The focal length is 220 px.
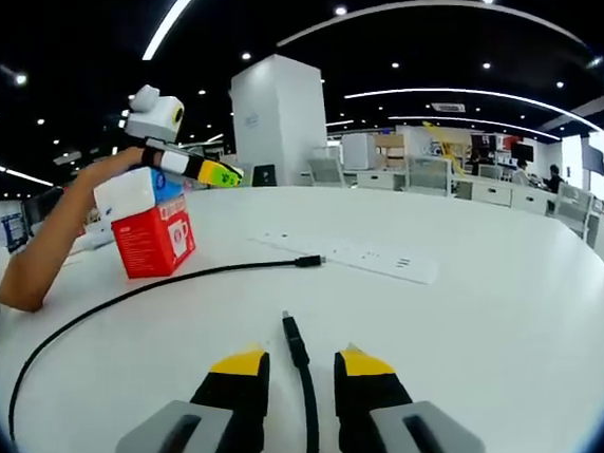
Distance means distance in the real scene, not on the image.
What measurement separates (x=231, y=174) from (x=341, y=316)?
195 mm

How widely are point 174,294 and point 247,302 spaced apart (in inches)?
3.74

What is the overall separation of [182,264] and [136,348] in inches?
6.92

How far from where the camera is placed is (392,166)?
282.1 centimetres

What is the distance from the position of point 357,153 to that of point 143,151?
2.335 meters

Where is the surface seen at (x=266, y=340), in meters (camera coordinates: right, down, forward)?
(-0.027, 0.086, 0.151)

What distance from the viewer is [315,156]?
109.05 inches

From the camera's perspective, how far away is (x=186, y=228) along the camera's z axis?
1.069 feet

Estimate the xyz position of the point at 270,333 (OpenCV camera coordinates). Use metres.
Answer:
(-0.024, 0.083, 0.160)

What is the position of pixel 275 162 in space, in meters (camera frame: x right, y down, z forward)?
(-0.363, -0.881, 2.942)

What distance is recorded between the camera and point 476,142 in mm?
3431

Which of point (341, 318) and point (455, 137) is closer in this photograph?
point (341, 318)

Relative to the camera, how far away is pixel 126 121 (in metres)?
0.203

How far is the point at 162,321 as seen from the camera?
0.170 meters

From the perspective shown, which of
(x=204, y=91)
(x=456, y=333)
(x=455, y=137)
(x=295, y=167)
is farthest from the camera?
(x=455, y=137)

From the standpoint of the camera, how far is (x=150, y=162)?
21.9cm

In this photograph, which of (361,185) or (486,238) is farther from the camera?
(361,185)

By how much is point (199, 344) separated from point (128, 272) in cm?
20.8

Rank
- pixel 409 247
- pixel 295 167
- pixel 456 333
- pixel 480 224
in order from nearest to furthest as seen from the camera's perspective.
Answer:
pixel 456 333 → pixel 409 247 → pixel 480 224 → pixel 295 167

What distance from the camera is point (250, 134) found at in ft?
10.083

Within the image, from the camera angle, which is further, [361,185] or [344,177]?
[344,177]

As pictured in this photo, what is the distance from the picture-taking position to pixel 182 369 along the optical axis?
11.9 cm

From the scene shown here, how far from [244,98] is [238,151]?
34.51 inches
